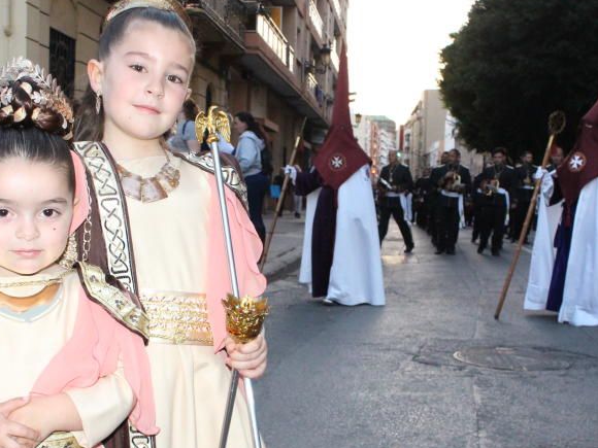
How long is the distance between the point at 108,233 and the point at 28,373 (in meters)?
0.39

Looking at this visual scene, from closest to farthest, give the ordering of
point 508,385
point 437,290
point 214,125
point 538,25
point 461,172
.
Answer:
point 214,125 → point 508,385 → point 437,290 → point 461,172 → point 538,25

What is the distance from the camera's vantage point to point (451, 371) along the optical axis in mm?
6323

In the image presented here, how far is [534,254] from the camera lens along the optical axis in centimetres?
970

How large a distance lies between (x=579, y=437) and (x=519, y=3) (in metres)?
32.6

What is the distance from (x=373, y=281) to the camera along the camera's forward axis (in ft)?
32.6

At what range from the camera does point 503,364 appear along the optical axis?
6584 mm

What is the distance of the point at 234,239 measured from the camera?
2286 mm

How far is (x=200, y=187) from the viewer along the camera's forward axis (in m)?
2.28

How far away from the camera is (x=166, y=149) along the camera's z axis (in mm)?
2347

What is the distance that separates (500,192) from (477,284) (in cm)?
587

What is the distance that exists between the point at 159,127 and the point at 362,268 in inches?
308

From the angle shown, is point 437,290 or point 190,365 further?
point 437,290

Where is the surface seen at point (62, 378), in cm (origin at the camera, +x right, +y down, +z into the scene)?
(-48, 31, 186)

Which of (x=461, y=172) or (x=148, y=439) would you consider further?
(x=461, y=172)

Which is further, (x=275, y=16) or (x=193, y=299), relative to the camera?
(x=275, y=16)

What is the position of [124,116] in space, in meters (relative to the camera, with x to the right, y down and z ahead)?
(-0.42, -0.25, 2.22)

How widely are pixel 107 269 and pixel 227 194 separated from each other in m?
0.38

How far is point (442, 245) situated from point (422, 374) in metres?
11.6

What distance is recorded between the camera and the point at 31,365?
1860mm

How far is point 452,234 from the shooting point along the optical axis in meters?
17.5

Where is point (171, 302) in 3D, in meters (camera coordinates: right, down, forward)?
(-0.29, 0.18, 2.13)

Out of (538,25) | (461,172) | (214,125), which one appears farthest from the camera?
(538,25)
